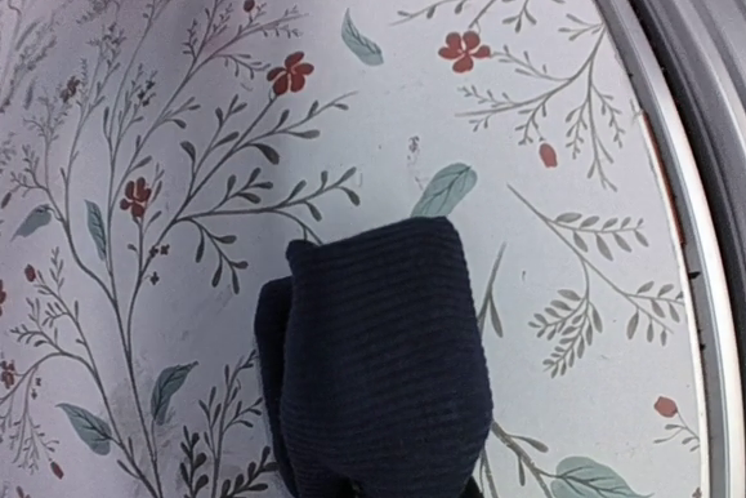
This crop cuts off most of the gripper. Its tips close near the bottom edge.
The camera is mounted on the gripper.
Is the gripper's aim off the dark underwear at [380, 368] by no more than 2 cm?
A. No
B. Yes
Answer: A. No
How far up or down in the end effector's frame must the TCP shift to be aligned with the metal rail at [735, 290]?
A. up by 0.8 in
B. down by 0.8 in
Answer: A. up by 0.8 in
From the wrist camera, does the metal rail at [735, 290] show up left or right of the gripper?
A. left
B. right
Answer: B. right
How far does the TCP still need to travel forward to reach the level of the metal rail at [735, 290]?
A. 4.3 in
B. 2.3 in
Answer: B. 2.3 in
